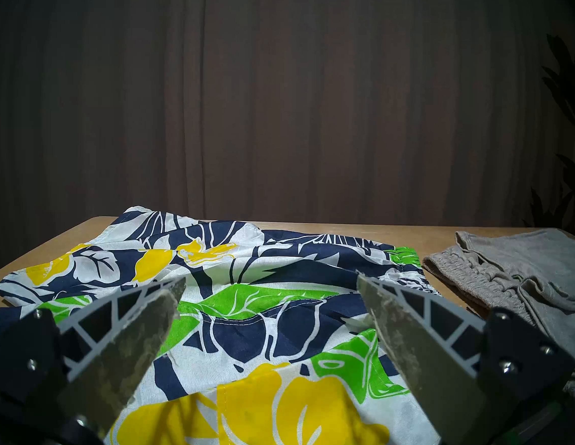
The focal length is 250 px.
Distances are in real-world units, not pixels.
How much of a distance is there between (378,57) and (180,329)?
1.07 m

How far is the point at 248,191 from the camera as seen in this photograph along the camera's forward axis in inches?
39.82

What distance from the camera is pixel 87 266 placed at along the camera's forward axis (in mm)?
265

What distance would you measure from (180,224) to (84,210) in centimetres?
92.0

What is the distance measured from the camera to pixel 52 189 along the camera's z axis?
0.93m

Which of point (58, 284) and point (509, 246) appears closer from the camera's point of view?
point (58, 284)

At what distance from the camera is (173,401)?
0.386ft

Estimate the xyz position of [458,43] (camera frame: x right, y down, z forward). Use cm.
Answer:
(70.8, -72.7, 83.5)

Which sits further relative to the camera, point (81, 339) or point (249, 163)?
point (249, 163)

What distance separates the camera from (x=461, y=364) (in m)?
0.05

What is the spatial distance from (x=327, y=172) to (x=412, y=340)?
3.176 ft

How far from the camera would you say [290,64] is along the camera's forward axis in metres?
0.88

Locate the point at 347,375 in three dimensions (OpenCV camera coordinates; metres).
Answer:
(0.042, 0.104, 0.162)

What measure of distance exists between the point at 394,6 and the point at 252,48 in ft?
1.91

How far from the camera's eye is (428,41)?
836 mm

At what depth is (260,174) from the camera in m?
0.99

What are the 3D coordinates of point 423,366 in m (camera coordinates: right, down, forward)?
(0.040, 0.043, 0.067)

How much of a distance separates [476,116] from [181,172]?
126.1cm

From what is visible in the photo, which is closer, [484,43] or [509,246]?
[509,246]

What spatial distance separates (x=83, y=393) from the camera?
0.05 meters

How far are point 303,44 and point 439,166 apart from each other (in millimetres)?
740

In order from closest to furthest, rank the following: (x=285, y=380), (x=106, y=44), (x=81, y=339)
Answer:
(x=81, y=339) < (x=285, y=380) < (x=106, y=44)

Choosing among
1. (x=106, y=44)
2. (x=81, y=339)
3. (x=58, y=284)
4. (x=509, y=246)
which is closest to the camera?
(x=81, y=339)
